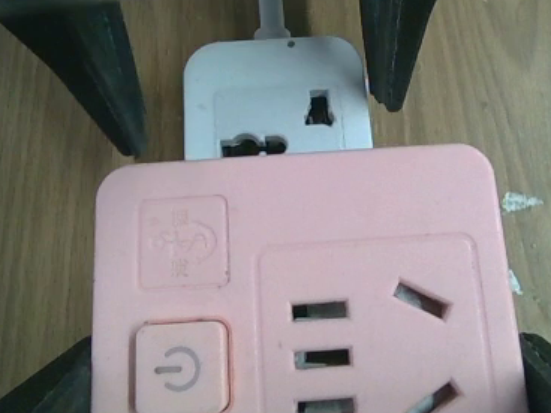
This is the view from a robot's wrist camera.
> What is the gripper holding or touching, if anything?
Apparently a pink power socket block
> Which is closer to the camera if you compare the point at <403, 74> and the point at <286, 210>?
the point at <286, 210>
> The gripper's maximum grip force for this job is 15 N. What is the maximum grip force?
The maximum grip force is 15 N.
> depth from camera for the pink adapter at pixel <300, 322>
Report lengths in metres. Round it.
0.08 m
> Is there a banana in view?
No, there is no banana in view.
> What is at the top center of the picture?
A white power socket with a cable
